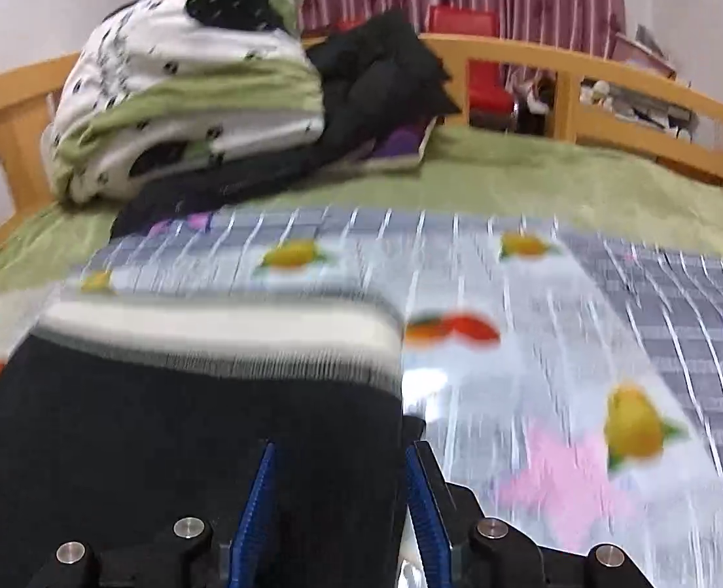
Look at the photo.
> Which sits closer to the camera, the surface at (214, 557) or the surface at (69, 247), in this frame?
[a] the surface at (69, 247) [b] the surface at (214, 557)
b
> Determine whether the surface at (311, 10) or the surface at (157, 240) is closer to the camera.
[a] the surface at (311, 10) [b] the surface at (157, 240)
b
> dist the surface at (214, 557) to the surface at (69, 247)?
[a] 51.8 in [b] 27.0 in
b
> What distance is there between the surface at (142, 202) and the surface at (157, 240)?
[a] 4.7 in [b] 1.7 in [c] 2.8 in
a
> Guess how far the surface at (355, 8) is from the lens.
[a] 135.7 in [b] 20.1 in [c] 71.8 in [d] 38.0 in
c
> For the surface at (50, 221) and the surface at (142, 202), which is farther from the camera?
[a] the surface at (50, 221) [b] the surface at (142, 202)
a
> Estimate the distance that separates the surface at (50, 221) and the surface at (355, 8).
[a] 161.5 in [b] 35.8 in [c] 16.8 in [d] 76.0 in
d
